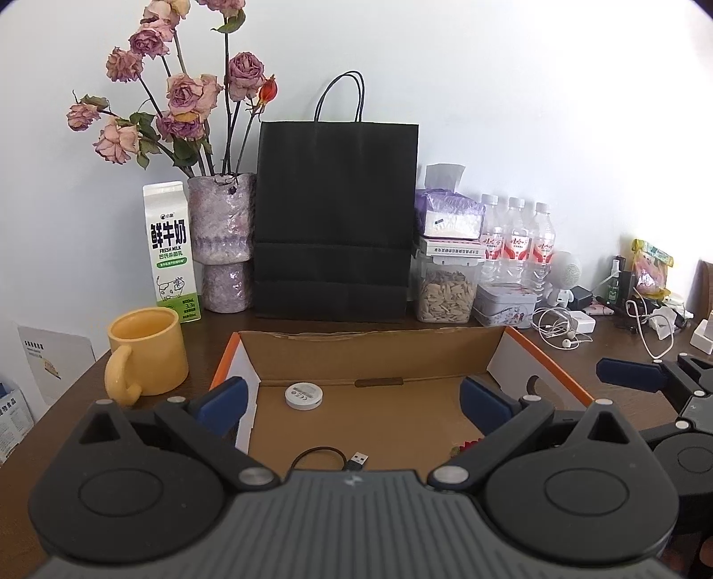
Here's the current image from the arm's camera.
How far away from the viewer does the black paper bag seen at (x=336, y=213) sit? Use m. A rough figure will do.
approximately 0.50 m
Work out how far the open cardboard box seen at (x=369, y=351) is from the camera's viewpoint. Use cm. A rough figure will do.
approximately 37 cm
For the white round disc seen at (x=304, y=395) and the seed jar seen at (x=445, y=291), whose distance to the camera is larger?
the seed jar
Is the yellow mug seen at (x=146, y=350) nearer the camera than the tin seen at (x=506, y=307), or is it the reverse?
the yellow mug
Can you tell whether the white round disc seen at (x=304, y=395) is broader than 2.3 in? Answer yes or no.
no
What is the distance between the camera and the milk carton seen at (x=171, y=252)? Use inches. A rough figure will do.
approximately 18 in
